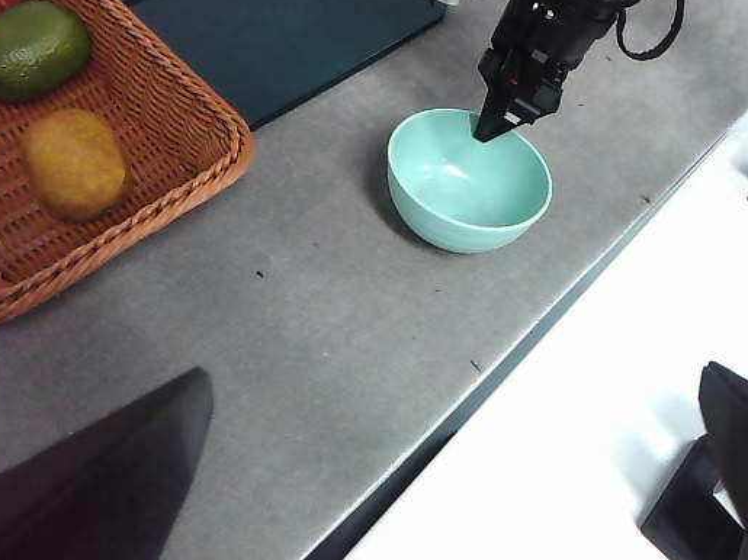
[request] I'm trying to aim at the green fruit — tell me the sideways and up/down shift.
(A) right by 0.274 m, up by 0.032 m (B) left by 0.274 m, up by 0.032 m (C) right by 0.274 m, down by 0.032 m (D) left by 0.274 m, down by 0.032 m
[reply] B
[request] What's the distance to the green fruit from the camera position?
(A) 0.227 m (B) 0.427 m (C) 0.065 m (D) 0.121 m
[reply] B
